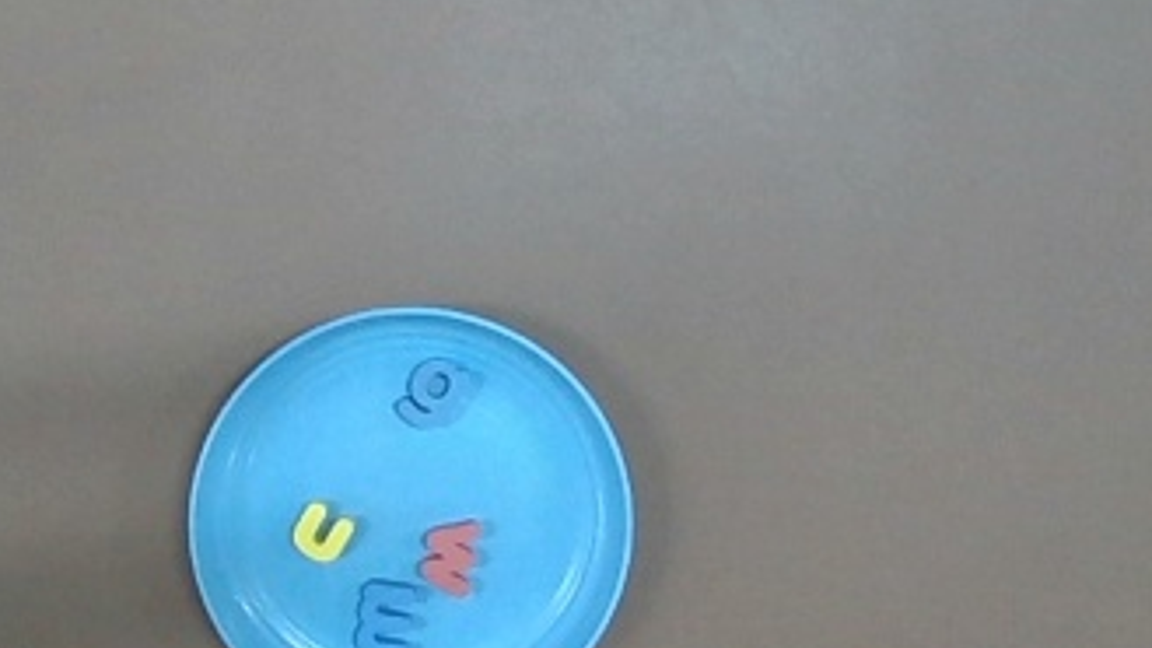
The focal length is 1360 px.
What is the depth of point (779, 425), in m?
0.628
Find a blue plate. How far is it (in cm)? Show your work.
Pixel: (407, 502)
Edge pixels: (190, 523), (632, 523)
Size in pixels = 632 - 190 = 442 px
True size ≈ 19.7 cm
Distance = focal length × true size / size in pixels = 1360 × 19.7 / 442 = 60.6 cm
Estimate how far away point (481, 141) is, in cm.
61.2
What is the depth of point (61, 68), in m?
0.606
